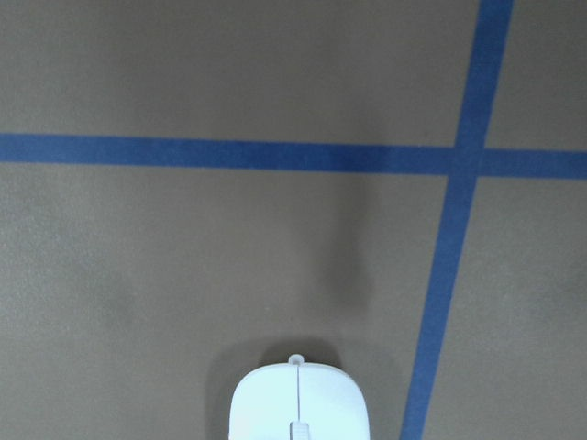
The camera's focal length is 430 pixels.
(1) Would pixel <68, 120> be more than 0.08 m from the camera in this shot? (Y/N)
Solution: Y
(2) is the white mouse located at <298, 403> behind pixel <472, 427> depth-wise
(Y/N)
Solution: N
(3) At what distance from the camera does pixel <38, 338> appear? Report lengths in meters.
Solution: 0.177 m
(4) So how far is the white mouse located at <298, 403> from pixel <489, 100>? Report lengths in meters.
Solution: 0.128 m
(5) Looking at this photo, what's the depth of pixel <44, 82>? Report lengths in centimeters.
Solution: 13.5 cm
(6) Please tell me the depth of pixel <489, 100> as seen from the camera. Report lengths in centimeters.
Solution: 13.6 cm
